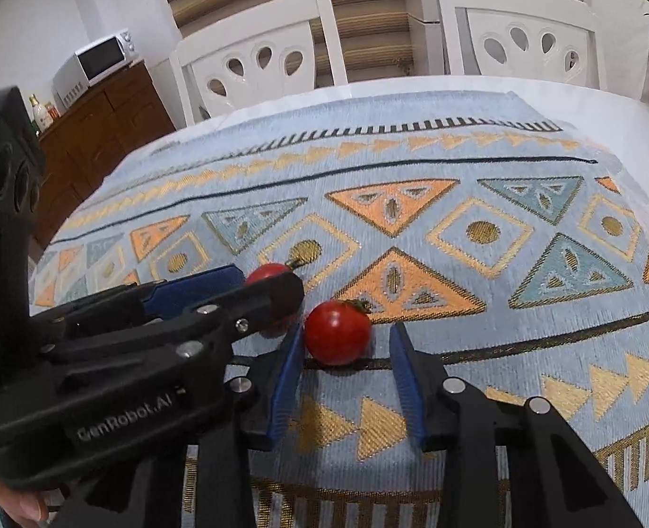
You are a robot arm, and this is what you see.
What's the camera's distance to the surface at (243, 368)? No need to be exact. Write numbers in words.
Answer: One hundred thirty-six millimetres
How far does the camera sit from the surface at (337, 268)? No need to be exact. Write numbers in words.
Answer: One hundred fifty-five millimetres
How far is the surface at (537, 334) from me, looking through this camera? No need to be exact. Write numbers in words.
Answer: One hundred four millimetres
Depth reading at the surface at (446, 379)? No need to be exact. Write numbers in words.
Answer: Seventy-seven millimetres
Work out how far the surface at (282, 293) is from the camera's viewpoint. No need to be exact. Write numbers in words.
Answer: One hundred nineteen millimetres
Does the camera see the surface at (101, 347) from a shorter distance than the surface at (517, 65)?
Answer: Yep
What distance separates the surface at (282, 293) from the surface at (446, 379)? No need to be exact. Write numbers in words.
Answer: Seventy-one millimetres
